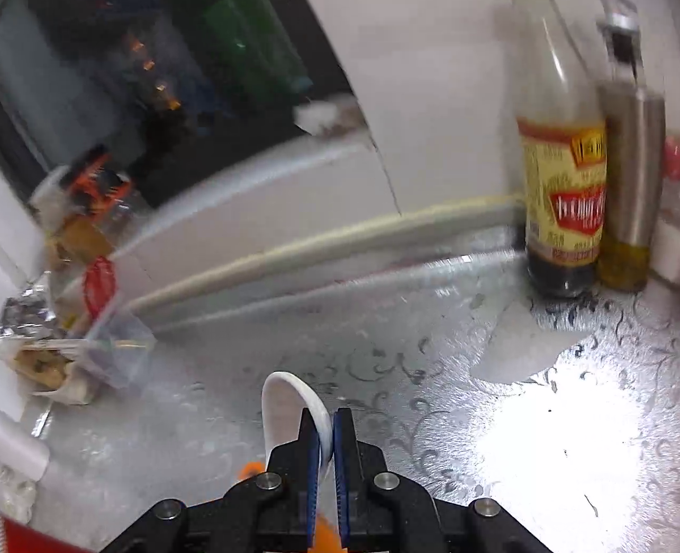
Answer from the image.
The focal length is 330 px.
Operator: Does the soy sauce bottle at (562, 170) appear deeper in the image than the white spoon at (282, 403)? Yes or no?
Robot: yes
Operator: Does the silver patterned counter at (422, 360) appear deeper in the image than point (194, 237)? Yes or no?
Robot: no
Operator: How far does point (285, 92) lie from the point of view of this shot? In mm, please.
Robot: about 332 mm
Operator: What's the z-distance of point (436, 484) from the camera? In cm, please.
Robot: about 15.4 cm
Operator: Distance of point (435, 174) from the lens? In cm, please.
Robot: about 26.0 cm
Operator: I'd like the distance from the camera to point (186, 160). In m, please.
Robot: about 0.370 m
